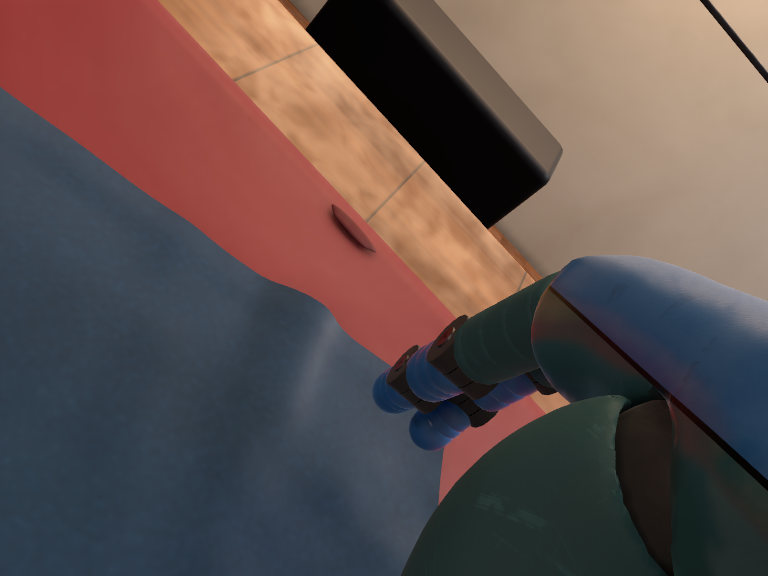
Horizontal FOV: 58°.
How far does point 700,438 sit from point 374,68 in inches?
47.87

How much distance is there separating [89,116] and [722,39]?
1963 mm

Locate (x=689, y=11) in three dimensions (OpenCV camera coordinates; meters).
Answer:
(0.807, -0.730, 1.812)

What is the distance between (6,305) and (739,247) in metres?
2.212

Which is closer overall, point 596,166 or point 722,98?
point 722,98

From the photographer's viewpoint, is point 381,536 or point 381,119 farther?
point 381,119

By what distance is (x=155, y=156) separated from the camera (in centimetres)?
24.3

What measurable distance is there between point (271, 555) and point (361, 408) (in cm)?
6.5

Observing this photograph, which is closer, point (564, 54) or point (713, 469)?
point (713, 469)

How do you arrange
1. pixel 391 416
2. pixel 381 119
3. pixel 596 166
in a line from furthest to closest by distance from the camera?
pixel 596 166, pixel 381 119, pixel 391 416

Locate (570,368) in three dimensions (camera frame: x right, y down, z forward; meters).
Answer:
(0.030, 0.013, 0.110)

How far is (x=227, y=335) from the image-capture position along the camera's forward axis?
0.725ft

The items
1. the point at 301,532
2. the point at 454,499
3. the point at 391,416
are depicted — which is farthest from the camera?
the point at 391,416

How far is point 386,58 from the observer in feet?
3.937

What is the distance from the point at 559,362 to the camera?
11.3cm

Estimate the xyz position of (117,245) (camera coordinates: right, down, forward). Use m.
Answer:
(-0.082, -0.013, 0.212)

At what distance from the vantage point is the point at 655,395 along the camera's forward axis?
88 mm

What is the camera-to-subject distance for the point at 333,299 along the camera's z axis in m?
0.265

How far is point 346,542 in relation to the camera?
0.209 m

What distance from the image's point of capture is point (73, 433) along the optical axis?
6.81 inches

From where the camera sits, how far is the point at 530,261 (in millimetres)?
2335

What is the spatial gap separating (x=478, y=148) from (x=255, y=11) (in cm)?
77.6

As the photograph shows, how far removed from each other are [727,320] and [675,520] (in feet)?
0.090
